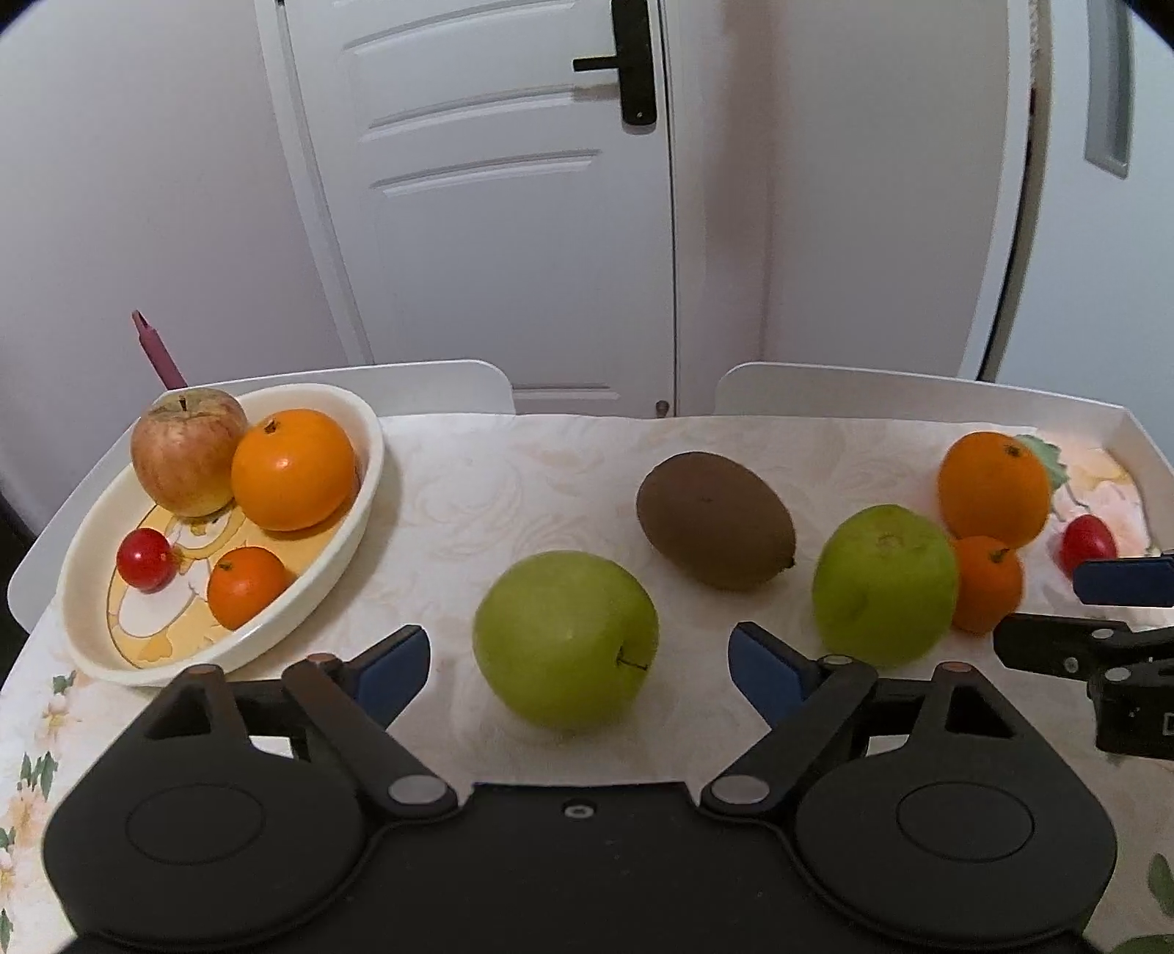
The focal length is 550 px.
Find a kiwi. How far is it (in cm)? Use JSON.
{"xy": [715, 519], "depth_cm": 18.8}
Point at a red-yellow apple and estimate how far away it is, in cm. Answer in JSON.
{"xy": [187, 452], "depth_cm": 21.6}
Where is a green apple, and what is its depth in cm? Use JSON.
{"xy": [565, 638], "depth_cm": 14.4}
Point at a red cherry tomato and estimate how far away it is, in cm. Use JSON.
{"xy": [145, 559], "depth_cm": 20.5}
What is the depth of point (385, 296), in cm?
117.5
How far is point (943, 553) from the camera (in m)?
0.15
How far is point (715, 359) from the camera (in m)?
1.20
